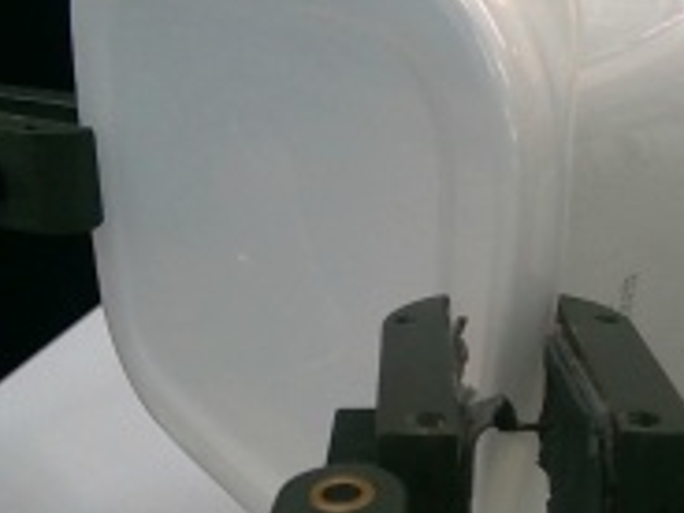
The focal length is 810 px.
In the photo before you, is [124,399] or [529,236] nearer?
[529,236]

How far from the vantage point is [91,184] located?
0.643 ft

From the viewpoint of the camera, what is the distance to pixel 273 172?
6.25 inches

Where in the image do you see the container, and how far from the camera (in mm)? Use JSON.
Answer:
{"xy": [351, 154], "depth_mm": 131}

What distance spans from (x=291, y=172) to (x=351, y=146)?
24mm

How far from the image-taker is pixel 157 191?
0.629ft

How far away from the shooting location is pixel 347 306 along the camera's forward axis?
15.1cm

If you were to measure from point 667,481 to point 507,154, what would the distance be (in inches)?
1.68

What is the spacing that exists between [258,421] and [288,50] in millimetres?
88

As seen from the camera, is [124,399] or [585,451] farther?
[124,399]

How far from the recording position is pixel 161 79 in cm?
17.9

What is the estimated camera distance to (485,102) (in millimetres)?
96

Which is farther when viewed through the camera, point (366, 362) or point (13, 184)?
point (13, 184)

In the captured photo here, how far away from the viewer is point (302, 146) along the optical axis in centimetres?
14.5

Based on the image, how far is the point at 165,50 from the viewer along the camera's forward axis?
0.577ft

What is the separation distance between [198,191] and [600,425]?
0.12m

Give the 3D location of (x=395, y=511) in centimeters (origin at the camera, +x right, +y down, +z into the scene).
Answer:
(0.4, 2.1, 6.4)

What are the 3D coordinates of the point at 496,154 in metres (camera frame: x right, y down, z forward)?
(0.019, -0.012, 0.096)
